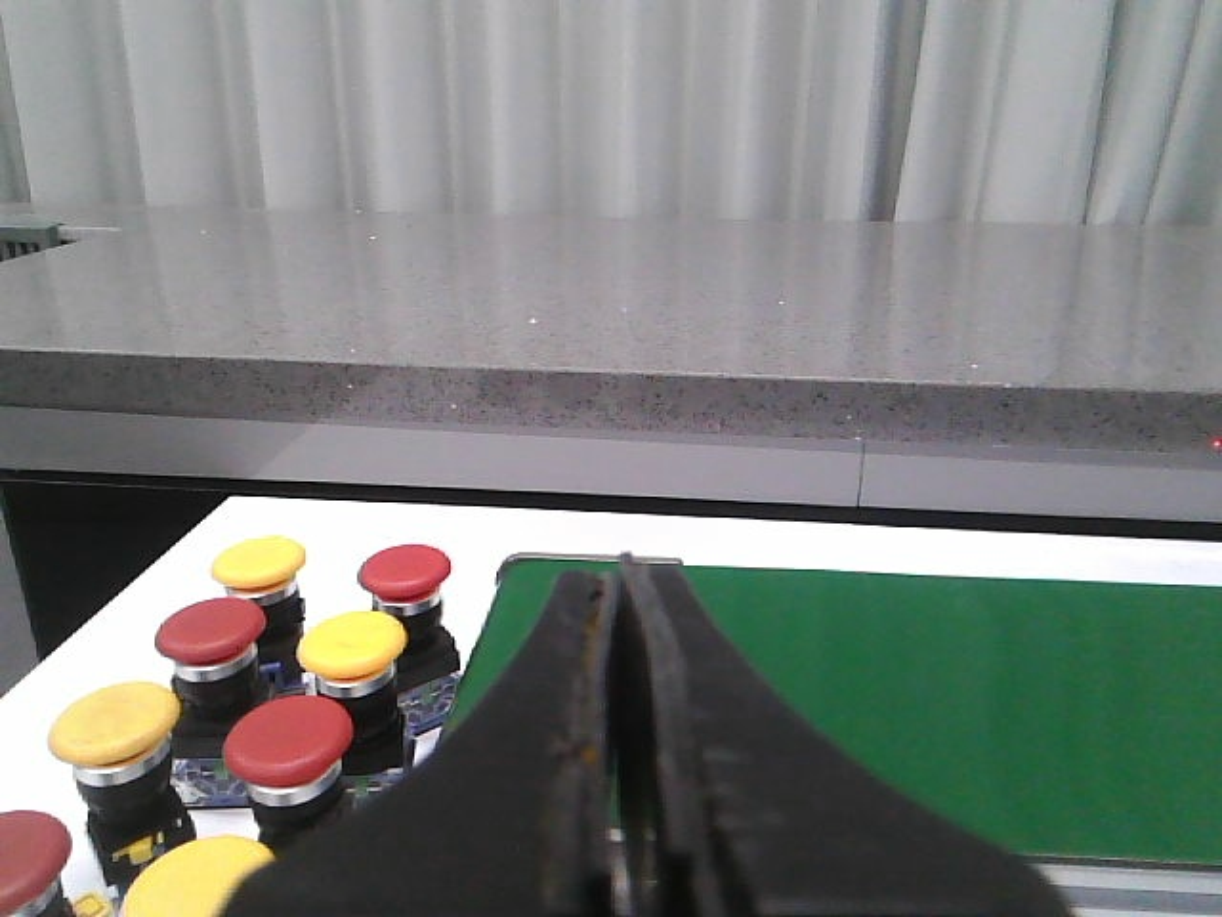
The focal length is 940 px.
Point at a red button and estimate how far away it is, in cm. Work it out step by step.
Location: (287, 744)
Endpoints: (226, 741), (350, 741)
Span in pixels = 350 − 226 = 124 px
True span ≈ 3.7 cm
Distance = focal length × true span / span in pixels = 940 × 3.7 / 124 = 28.0 cm
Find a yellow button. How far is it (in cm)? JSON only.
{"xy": [117, 725], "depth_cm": 30.1}
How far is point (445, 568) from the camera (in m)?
0.396
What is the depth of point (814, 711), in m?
0.317
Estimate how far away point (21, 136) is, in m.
1.173
